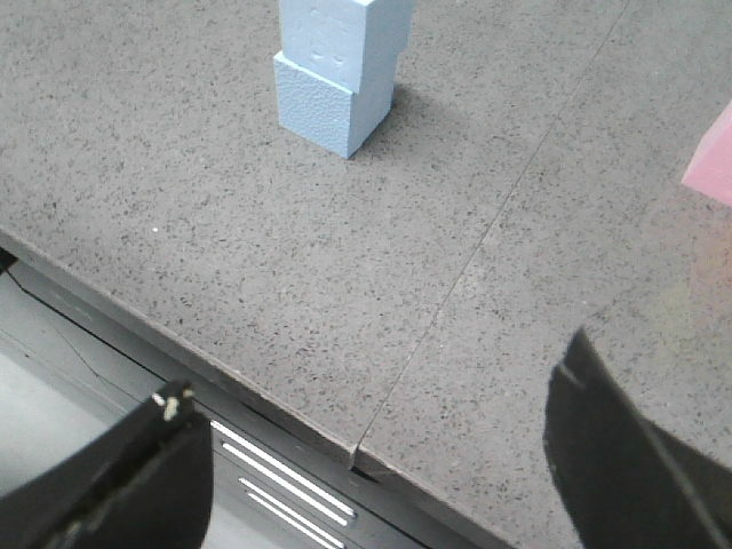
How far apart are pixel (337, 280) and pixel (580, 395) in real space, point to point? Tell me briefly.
The 3D distance between pixel (337, 280) and pixel (580, 395) comes to 9.9 inches.
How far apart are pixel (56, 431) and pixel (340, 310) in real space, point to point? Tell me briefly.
The 3D distance between pixel (56, 431) and pixel (340, 310) comes to 39.7 inches.
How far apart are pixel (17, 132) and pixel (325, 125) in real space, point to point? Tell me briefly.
The 3D distance between pixel (17, 132) and pixel (325, 125) comes to 8.3 inches.
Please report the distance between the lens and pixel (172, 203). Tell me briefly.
From the lens, pixel (172, 203) is about 14.5 inches away.
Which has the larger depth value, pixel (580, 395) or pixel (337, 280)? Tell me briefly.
Of pixel (580, 395) and pixel (337, 280), the camera is farther from pixel (337, 280).
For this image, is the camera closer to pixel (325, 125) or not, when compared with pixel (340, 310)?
no
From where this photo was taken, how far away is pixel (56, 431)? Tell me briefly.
From the viewpoint of this photo, pixel (56, 431) is 43.3 inches away.
